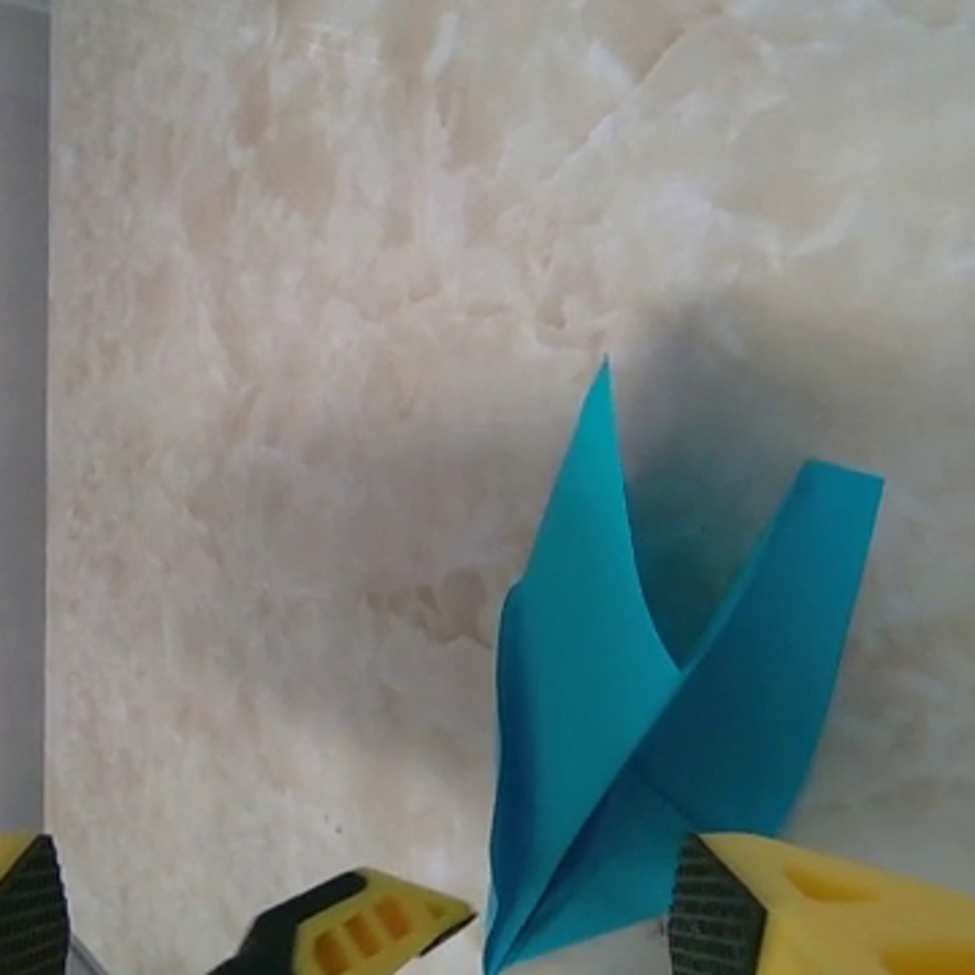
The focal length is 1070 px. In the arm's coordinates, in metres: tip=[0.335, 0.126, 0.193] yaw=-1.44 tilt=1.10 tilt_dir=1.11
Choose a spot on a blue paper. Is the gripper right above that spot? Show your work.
Blue paper: at (637, 748)
Where the gripper would land: right of the picture
Offset right in the picture ~ -0.123 m
Offset up in the picture ~ -0.022 m
Picture right, in the arm's axes = (cos(yaw), sin(yaw)) = (cos(-1.44), sin(-1.44)) = (0.130, -0.991)
Picture up, in the arm's axes = (-sin(yaw), cos(yaw)) = (0.991, 0.130)
Move = offset right * picture right + offset up * picture up = -0.123 * (0.130, -0.991) + (-0.022) * (0.991, 0.130) = (-0.038, 0.119) m
Target = tip + move = (0.335, 0.126) + (-0.038, 0.119) = (0.297, 0.245) m
Distance to move = sqrt((-0.038)**2 + 0.119**2) = 0.125 m
Lined up (within 0.02 m)? 0.125 >= 0.02, so no
